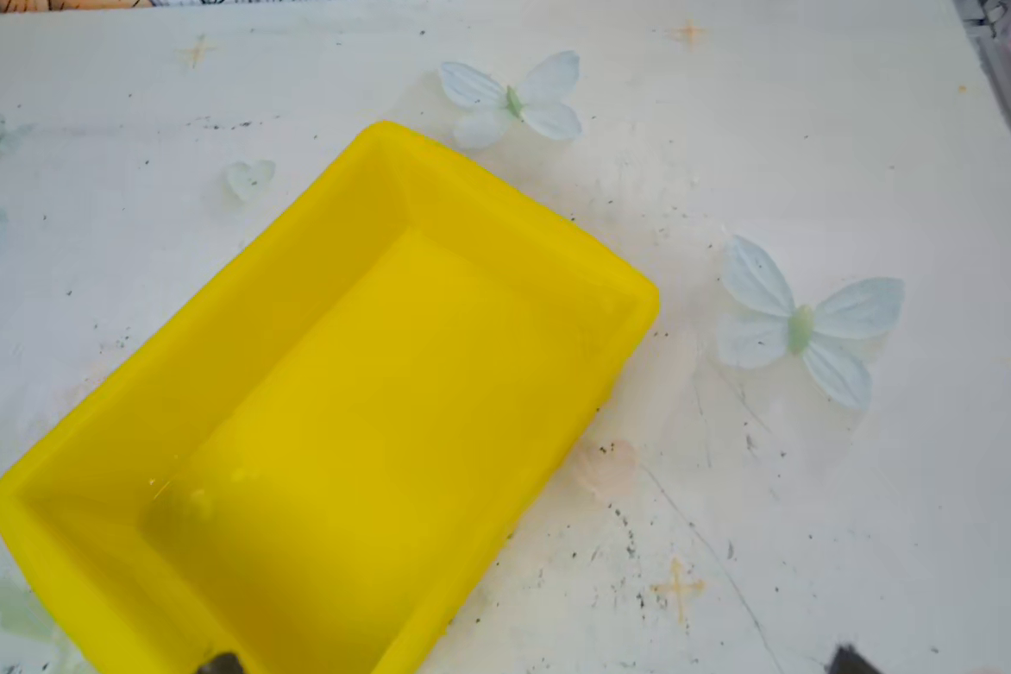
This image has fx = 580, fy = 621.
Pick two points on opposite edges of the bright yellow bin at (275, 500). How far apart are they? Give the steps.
True size ≈ 17.9 cm
Opposite edges: (158, 332), (480, 577)
Apparent size = sqrt((480 - 158)^2 + (577 - 332)^2) = 405 px
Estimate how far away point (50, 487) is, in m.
0.247
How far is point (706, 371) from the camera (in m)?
0.325
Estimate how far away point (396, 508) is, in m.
0.295
